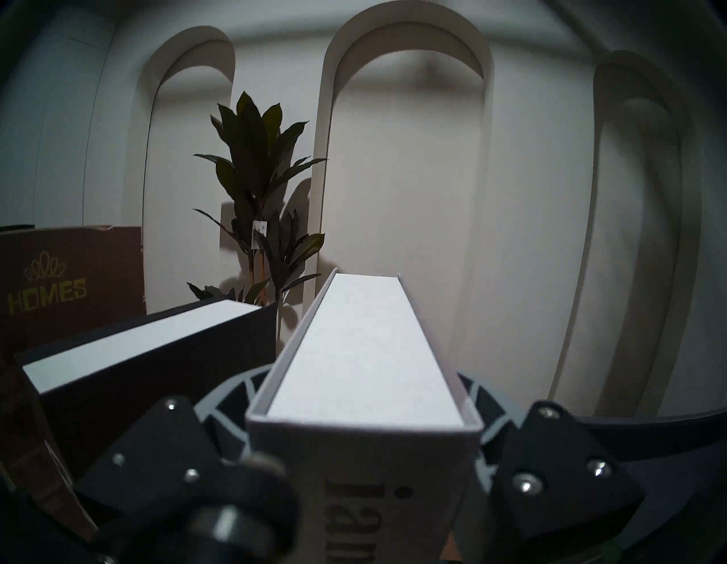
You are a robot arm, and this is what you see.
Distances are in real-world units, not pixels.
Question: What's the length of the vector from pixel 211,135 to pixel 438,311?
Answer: 1.68 m.

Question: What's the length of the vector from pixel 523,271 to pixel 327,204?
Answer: 1.04 m.

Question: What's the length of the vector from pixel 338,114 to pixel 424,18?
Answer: 0.67 m.

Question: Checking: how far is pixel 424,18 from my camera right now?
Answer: 1.19 m.

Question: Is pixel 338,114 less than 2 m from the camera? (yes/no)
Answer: Yes.

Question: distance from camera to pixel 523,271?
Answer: 1.19 m.

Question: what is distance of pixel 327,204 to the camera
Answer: 1.50 m.

